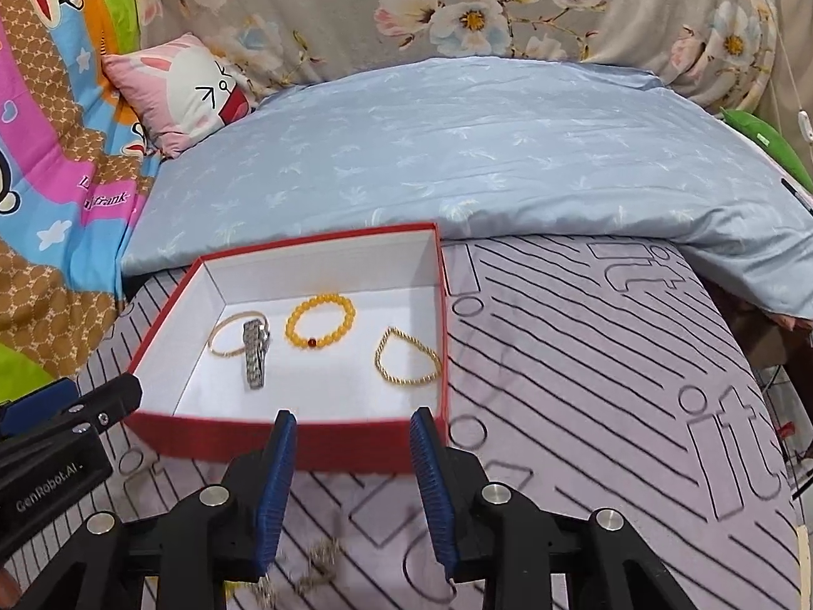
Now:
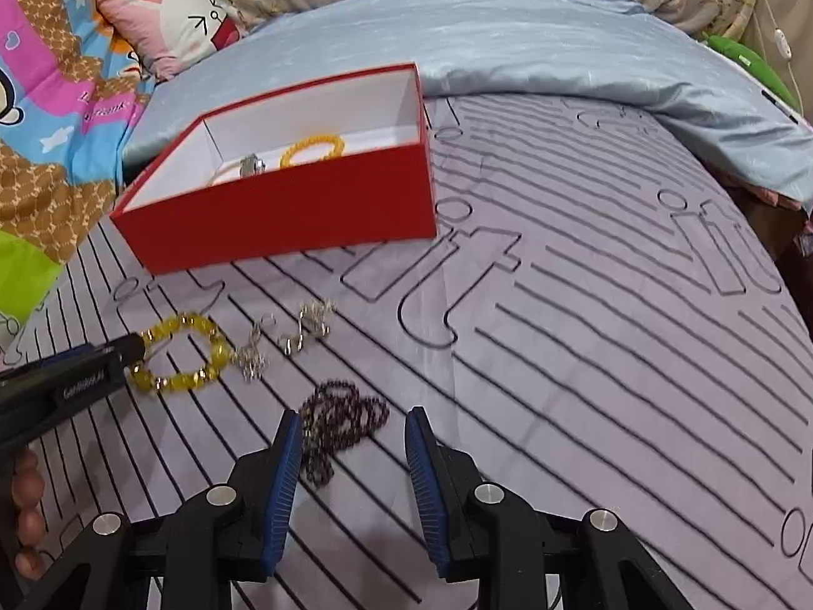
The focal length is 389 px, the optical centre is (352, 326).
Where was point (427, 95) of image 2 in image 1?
[445, 238]
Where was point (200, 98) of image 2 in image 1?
[203, 205]
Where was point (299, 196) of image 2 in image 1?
[308, 443]
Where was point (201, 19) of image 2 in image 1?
[209, 90]
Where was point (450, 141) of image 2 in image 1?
[470, 320]
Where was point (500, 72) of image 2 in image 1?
[527, 214]
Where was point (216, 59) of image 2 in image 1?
[223, 141]
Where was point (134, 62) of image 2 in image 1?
[139, 138]
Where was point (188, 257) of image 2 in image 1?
[193, 455]
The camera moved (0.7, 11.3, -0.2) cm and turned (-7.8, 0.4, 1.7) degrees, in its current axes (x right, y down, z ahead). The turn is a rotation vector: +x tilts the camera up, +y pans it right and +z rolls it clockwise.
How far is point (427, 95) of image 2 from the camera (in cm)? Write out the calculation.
In image 1: (445, 238)
Lens distortion: too large to triangulate
Depth by eye ≈ 37.0 cm
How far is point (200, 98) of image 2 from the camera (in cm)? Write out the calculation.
In image 1: (203, 205)
Lens distortion: too large to triangulate
Depth by eye ≈ 49.7 cm
